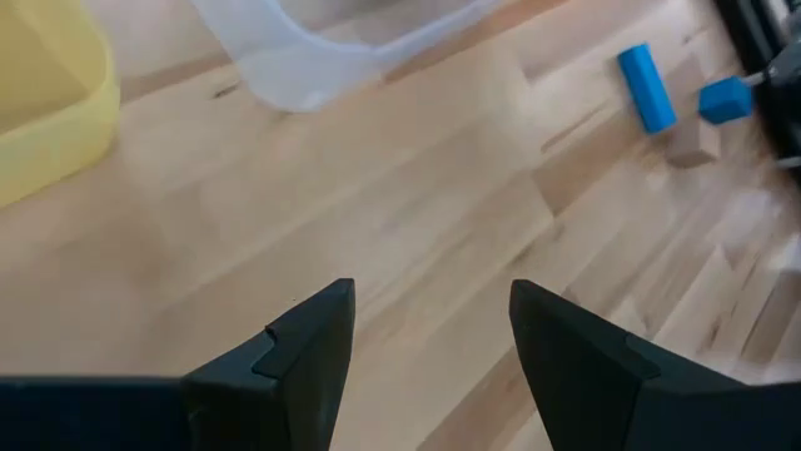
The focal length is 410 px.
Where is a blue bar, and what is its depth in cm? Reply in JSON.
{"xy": [646, 87], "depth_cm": 34.0}
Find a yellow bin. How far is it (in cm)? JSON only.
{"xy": [59, 89], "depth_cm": 16.7}
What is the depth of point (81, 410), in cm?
3.4
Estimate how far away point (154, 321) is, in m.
0.17
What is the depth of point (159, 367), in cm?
17.0
